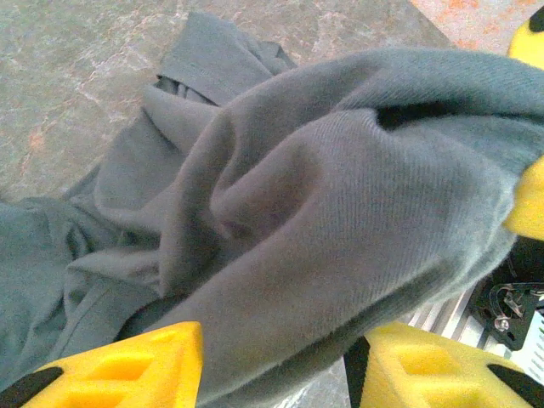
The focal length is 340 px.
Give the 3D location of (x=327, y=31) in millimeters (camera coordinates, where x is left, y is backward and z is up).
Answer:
(-80, -443, 231)

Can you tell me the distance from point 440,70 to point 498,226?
1.35 inches

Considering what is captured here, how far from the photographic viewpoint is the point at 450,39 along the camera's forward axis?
53.5 centimetres

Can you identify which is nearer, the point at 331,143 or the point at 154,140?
the point at 331,143

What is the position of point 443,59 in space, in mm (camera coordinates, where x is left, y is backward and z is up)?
(-33, -63, 28)

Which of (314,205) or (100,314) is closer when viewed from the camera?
(314,205)

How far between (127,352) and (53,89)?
1.013 feet

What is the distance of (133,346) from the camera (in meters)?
0.07

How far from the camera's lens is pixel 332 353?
78 millimetres

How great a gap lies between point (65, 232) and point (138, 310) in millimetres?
77

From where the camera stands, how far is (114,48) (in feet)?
1.08

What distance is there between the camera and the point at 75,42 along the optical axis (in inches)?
12.52

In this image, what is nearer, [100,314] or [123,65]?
[100,314]

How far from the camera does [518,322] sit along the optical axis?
0.37 meters

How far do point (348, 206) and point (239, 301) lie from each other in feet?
0.13

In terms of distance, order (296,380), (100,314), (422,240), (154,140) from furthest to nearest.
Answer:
1. (154,140)
2. (100,314)
3. (296,380)
4. (422,240)

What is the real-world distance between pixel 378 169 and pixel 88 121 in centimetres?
30.1

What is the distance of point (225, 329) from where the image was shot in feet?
0.28

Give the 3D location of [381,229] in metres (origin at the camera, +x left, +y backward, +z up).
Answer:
(-0.022, -0.064, -0.005)

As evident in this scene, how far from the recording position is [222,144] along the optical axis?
4.45 inches

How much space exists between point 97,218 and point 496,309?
1.343ft

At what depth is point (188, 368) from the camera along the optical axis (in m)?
0.07

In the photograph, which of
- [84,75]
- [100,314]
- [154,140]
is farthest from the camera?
[84,75]
